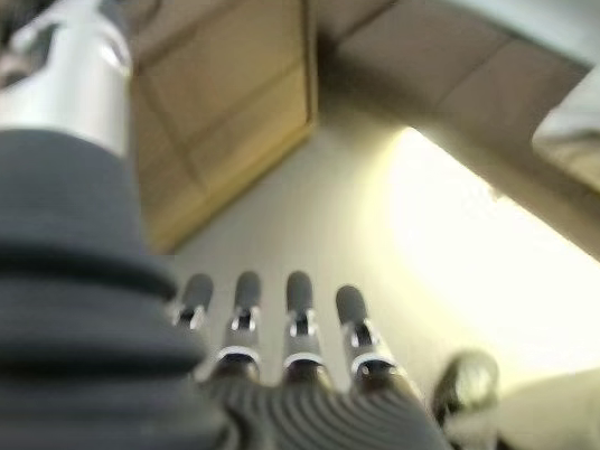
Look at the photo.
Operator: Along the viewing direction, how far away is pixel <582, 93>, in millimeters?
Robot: 376 millimeters.
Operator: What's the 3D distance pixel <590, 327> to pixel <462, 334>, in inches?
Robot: 6.3 inches.
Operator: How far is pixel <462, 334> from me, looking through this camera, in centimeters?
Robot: 58.5 centimeters.
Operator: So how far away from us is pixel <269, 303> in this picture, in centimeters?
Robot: 62.1 centimeters.
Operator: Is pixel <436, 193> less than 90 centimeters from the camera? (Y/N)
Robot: Y.
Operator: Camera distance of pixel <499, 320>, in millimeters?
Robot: 586 millimeters.
